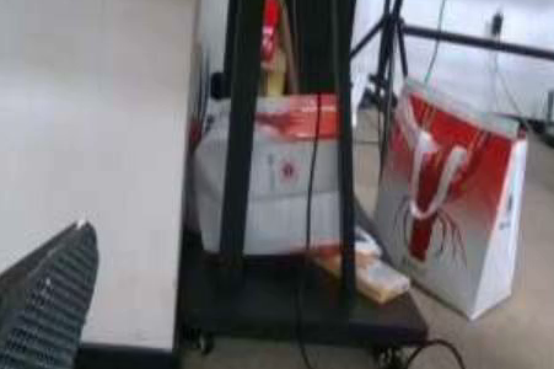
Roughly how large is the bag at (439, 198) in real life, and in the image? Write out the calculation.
Real span ≈ 29.8 cm
Endpoints: (379, 186), (519, 214)
Span in pixels = sqrt((519 - 379)^2 + (214 - 186)^2) = 143 px
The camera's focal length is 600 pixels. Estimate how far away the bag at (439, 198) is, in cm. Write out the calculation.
Depth = focal length * real span / span in pixels = 600 * 29.8 / 143 = 125.0 cm
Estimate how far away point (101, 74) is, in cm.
77.0
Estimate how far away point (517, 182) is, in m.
1.205
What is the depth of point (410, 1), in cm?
285.2
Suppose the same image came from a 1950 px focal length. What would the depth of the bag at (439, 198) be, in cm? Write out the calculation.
Depth = focal length * real span / span in pixels = 1950 * 29.8 / 143 = 406.4 cm
